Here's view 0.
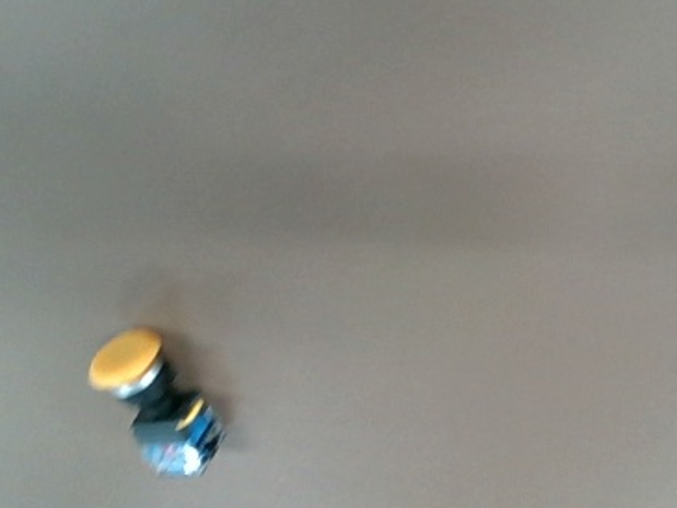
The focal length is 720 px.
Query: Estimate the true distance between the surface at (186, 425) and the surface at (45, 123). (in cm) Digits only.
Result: 17.3
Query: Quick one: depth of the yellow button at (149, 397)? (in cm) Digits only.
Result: 39.7
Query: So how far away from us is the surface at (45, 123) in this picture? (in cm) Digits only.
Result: 34.7
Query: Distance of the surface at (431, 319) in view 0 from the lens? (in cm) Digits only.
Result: 34.3
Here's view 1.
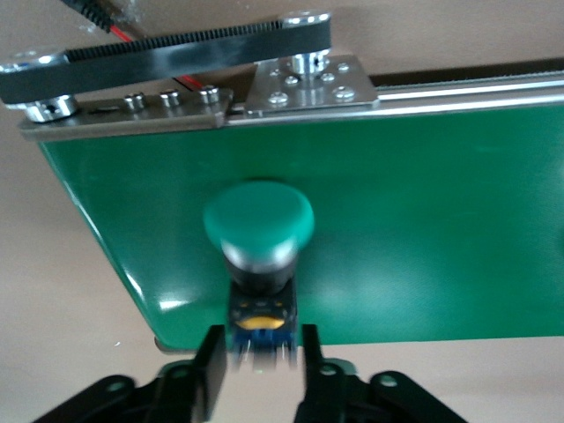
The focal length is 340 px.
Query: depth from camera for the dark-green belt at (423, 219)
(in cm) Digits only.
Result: 14.8
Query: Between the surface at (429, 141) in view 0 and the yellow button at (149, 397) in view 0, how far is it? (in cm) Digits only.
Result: 21.2
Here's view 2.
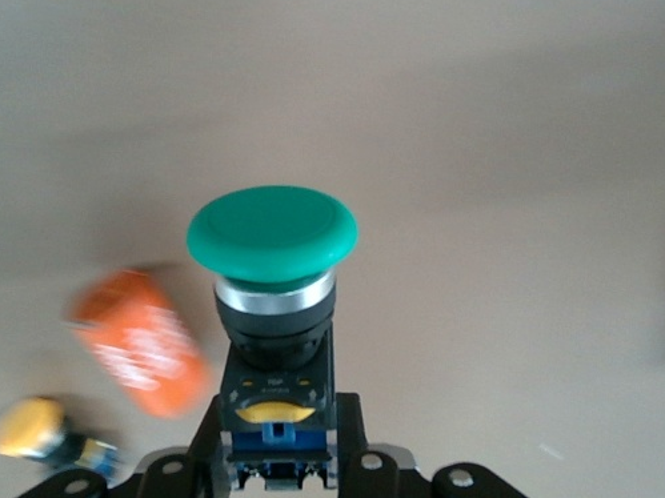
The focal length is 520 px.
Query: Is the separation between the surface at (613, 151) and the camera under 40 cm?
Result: yes
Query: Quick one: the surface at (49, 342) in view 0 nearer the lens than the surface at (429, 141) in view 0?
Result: no
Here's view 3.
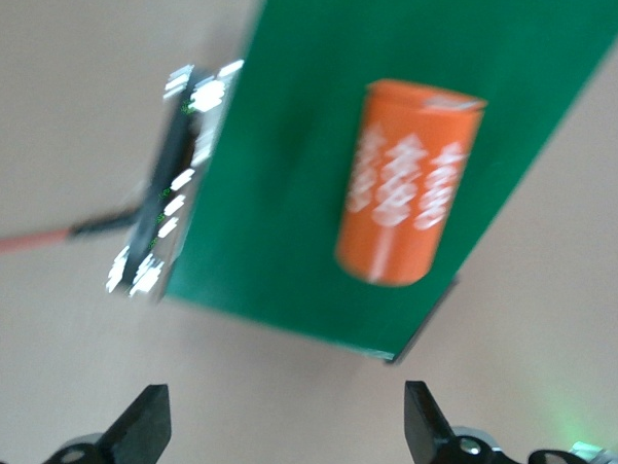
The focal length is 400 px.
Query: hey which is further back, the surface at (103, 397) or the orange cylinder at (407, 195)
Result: surface at (103, 397)
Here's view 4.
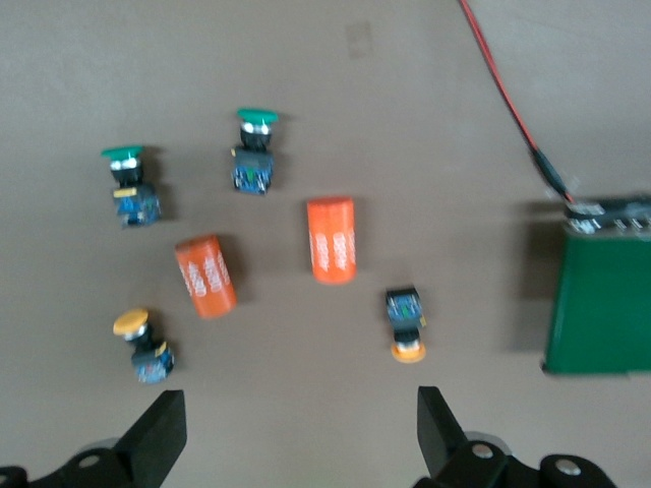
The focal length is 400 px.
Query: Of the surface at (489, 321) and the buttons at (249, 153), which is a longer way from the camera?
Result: surface at (489, 321)
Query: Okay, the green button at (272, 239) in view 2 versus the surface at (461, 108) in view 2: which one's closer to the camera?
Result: green button at (272, 239) in view 2
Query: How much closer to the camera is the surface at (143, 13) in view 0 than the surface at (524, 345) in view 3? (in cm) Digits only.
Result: 4.9
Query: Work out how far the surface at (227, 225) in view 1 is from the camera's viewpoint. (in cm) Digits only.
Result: 12.8
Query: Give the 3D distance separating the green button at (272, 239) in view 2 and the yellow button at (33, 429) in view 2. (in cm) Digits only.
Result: 31.0
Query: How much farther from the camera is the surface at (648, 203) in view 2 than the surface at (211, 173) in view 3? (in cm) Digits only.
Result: 10.7
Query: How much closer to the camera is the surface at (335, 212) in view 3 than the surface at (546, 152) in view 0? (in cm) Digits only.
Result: 7.9
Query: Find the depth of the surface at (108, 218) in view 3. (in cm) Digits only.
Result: 27.0
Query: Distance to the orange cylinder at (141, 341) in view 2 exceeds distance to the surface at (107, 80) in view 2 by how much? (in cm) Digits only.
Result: 4.1
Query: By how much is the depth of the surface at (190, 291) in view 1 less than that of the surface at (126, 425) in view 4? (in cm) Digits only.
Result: 35.1
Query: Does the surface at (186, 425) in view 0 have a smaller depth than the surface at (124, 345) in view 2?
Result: no
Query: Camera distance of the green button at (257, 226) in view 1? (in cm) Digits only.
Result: 12.6
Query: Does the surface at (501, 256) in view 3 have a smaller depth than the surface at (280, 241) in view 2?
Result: no
